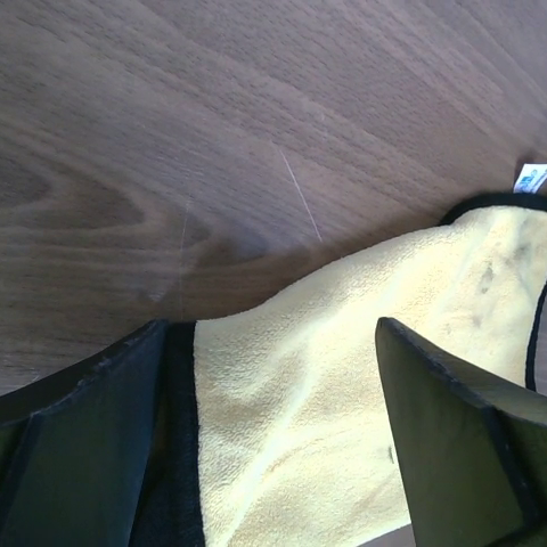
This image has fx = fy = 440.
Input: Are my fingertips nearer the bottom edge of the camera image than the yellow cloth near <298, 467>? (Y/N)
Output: N
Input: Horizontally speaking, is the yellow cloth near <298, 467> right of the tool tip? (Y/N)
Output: Y
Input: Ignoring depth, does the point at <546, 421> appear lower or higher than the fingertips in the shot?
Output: lower
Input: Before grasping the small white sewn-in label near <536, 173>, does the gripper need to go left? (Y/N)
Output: N
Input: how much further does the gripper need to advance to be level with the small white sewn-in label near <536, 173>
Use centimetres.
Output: 12.9
